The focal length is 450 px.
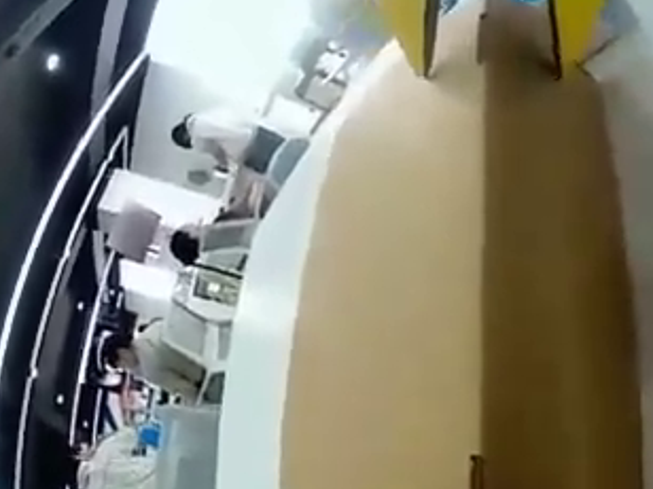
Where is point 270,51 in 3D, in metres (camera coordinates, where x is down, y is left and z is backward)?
(-1.890, 0.672, -4.122)

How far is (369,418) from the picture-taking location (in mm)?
129

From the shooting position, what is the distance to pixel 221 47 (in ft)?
13.67

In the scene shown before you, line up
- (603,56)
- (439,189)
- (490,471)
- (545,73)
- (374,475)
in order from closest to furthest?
1. (490,471)
2. (374,475)
3. (439,189)
4. (545,73)
5. (603,56)

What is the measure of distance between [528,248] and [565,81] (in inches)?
4.41

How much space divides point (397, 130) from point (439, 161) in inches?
1.89

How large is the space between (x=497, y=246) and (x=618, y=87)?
0.532 feet

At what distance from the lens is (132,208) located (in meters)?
3.48

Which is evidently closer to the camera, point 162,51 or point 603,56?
point 603,56

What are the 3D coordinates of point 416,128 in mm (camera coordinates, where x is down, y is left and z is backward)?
(-47, -33, -173)

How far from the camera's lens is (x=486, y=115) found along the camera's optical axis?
13.8 cm

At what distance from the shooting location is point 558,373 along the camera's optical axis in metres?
0.11

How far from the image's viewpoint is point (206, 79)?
4.46 metres

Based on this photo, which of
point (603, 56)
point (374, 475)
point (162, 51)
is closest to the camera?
point (374, 475)

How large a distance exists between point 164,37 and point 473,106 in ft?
16.37

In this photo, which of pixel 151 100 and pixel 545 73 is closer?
pixel 545 73

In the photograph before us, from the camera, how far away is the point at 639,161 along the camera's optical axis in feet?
0.56

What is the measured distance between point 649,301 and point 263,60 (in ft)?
14.94

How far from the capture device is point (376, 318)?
146 mm

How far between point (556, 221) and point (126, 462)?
2339 mm

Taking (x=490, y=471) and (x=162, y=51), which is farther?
(x=162, y=51)

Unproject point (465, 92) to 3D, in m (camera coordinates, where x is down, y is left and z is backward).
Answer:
(-0.057, -0.046, -0.152)

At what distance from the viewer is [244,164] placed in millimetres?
2964
